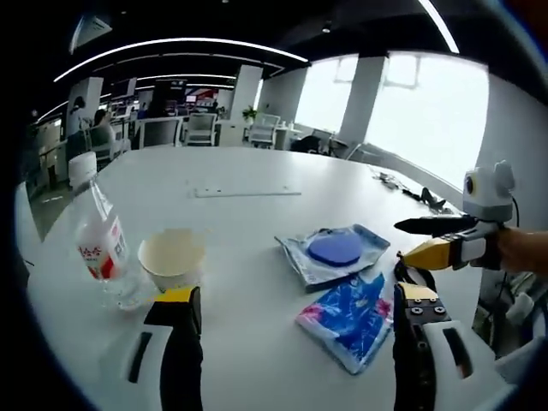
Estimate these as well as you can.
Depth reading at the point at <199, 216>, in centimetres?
33.1 cm
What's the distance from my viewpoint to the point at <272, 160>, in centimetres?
81.6 cm
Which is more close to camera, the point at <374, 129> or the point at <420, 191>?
the point at <420, 191>
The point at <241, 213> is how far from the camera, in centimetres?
37.4 cm
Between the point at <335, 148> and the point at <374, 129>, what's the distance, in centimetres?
72.6 cm
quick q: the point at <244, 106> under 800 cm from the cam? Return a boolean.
true
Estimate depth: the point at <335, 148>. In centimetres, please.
272.0 cm
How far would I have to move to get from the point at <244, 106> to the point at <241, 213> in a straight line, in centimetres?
553.6 cm
